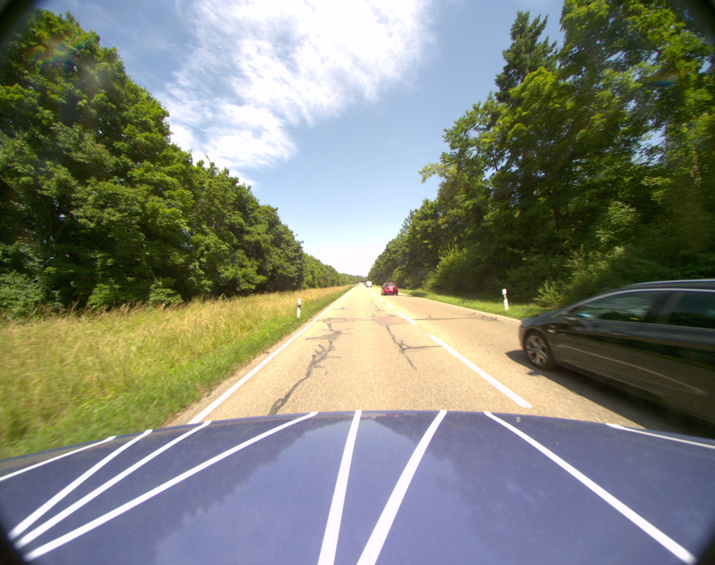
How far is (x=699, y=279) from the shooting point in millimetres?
7790

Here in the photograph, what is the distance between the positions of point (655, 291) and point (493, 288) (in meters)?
10.4

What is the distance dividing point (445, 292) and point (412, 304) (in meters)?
12.6

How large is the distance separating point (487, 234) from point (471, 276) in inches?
156

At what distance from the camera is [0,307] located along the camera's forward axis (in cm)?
1333

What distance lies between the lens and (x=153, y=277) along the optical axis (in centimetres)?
1848

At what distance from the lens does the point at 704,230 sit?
8158mm

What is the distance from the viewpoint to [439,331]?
28.7 ft

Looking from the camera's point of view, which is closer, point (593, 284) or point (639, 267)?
point (639, 267)

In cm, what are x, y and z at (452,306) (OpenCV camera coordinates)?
(606, 141, 1632)

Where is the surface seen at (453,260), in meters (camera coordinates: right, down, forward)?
(11.12, -2.91, 29.66)

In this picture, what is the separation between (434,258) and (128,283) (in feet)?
136

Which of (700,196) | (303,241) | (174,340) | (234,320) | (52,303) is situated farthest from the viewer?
(303,241)

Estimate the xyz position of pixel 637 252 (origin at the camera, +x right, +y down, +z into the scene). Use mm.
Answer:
(12369, -1460, 11164)

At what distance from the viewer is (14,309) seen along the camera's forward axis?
13.9 meters

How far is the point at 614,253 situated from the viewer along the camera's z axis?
11490mm

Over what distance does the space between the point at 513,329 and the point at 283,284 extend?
46763 millimetres

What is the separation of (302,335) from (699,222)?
13.1 metres

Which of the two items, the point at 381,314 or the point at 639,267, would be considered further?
the point at 381,314

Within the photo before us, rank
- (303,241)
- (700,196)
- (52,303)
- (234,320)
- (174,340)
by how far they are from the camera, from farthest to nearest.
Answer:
(303,241) → (52,303) → (700,196) → (234,320) → (174,340)

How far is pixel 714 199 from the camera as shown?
8.23 m

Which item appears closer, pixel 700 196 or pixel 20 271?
pixel 700 196

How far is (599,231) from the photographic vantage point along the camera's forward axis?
39.9 ft
